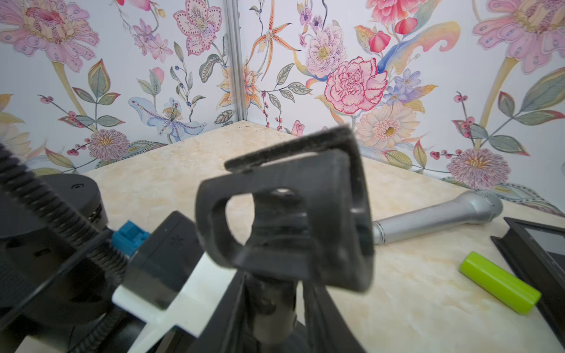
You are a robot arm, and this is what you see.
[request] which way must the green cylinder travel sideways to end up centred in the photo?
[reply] left
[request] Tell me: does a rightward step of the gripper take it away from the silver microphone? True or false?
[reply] False
